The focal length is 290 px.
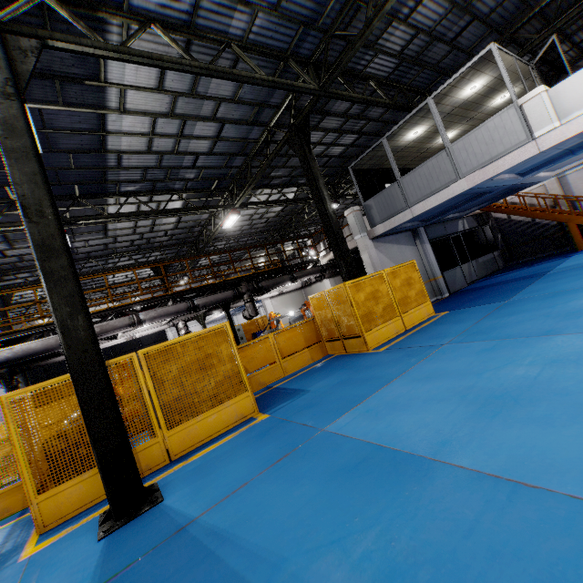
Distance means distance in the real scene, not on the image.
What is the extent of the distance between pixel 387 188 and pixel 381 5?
19.0 feet

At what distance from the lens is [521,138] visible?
8195mm

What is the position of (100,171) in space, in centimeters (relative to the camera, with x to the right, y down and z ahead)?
(-710, -446, 1084)

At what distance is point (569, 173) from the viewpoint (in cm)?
1596

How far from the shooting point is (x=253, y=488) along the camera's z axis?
376 cm

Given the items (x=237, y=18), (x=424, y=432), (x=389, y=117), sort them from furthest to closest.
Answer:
1. (x=389, y=117)
2. (x=237, y=18)
3. (x=424, y=432)

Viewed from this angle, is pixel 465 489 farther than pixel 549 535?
Yes

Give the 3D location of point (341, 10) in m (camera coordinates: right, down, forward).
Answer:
(1.34, -7.57, 7.86)

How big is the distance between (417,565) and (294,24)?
10700mm

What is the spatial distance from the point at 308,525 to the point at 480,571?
1473 mm

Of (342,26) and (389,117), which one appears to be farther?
(389,117)

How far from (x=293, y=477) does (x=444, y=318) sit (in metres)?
8.19

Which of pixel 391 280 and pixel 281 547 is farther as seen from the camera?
pixel 391 280

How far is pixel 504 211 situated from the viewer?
16688mm

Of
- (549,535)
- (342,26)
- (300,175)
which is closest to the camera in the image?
(549,535)

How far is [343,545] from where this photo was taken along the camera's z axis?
2.46 meters

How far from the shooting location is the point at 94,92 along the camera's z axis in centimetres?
775

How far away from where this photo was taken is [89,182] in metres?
11.2

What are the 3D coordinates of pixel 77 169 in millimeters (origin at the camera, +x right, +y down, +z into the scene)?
(-7506, -4273, 10242)

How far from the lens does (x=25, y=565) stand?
12.6ft

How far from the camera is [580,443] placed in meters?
2.65

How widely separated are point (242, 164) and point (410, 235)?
29.9ft

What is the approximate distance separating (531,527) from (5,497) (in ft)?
28.3
